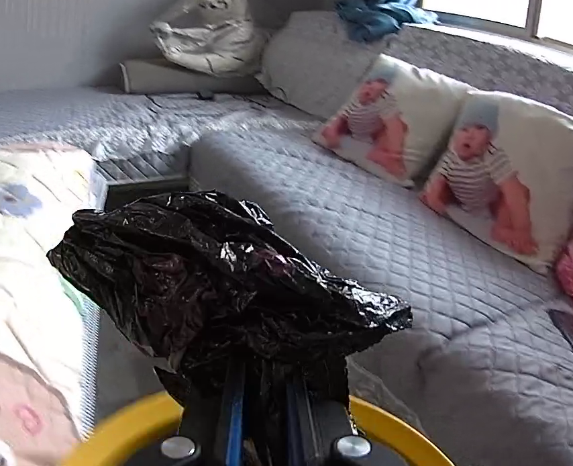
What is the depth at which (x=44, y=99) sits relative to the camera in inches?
59.71

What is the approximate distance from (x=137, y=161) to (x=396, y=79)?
2.666 ft

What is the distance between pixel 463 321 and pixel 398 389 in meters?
0.136

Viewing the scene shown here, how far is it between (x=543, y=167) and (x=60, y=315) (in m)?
0.915

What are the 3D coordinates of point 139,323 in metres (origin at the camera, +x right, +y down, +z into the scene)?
(-0.045, 0.028, 0.120)

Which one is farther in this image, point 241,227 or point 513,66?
point 513,66

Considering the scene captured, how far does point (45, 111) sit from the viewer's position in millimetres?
1317

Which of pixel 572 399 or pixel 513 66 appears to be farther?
pixel 513 66

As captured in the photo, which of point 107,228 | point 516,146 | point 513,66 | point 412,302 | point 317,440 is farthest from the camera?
point 513,66

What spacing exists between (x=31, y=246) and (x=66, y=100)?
1466 mm

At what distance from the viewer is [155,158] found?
47.54 inches

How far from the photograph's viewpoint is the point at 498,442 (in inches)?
15.75

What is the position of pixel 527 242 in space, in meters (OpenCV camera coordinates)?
(0.517, 0.011, 0.775)

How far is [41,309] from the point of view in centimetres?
30.1

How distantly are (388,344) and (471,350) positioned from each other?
0.116 meters

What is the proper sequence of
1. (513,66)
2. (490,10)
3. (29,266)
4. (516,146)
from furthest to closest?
1. (490,10)
2. (513,66)
3. (516,146)
4. (29,266)

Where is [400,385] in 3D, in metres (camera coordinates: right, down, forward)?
(0.159, 0.207, 0.525)

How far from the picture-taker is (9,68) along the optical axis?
1.587 meters

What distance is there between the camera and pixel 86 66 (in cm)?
179.8

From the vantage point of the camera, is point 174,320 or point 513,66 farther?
point 513,66

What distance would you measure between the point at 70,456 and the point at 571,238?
0.986 m

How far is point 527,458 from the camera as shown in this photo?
0.366 meters

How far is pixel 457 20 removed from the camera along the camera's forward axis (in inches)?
61.95
